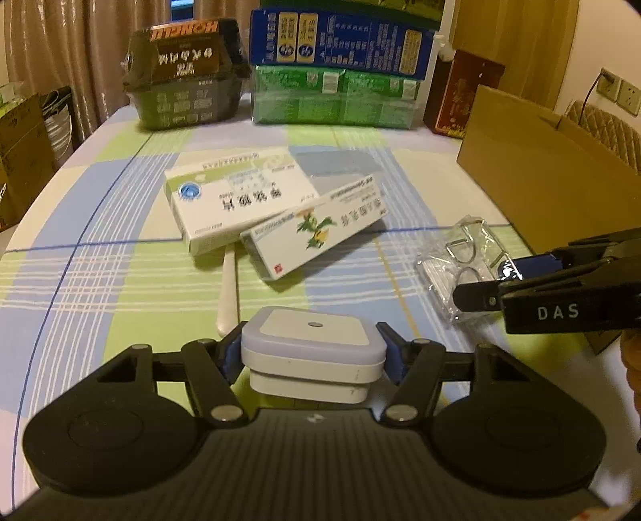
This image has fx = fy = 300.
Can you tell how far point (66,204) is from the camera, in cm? about 26.4 cm
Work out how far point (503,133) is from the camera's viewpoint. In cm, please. about 29.1 cm
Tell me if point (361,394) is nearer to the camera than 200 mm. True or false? true
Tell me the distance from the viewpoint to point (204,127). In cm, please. about 41.7 cm
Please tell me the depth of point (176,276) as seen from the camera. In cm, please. about 21.6 cm
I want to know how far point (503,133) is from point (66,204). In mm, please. about 538 mm
